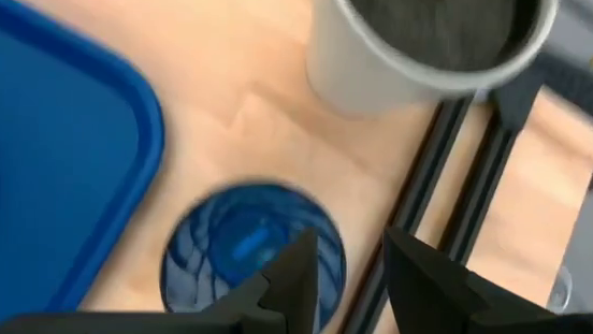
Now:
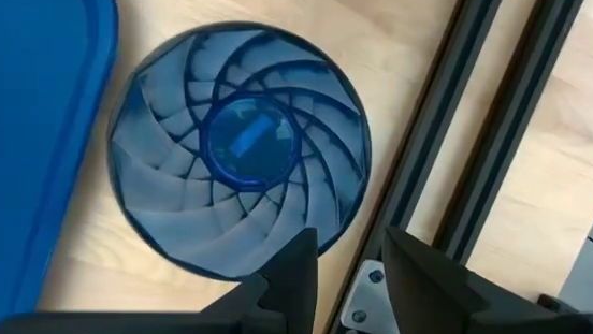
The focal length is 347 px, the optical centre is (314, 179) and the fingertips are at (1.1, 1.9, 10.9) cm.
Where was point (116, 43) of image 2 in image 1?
[161, 161]
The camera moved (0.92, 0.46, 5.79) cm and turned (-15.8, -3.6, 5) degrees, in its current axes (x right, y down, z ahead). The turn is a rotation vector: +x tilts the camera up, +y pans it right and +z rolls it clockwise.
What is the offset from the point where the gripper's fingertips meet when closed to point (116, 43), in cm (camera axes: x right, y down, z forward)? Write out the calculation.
Same point in image 1: (161, 161)
Lens distortion: small
Without the rotation = (161, 161) rotated by (15.8, 3.6, -5) degrees = (175, 76)
Disparity in x = 175 - 116 = 59 px
Pixels from centre = 175 - 314 = -139 px
Depth = (focal length · move right - pixels from centre · move ahead) / disparity = (347 · 0.92 - (-139) · 5.79) / 59 = (319.24 - (-804.81)) / 59 = 1124.05 / 59 = 19.1 cm
Right of the camera ≈ -11.1 cm
Down from the camera ≈ -7.6 cm
Offset = (right, down, depth) - fingertips = (-11.1, -7.6, 19.1) - (1.1, 1.9, 10.9) = (-12.2, -9.5, 8.2) cm
Between the fingers? no
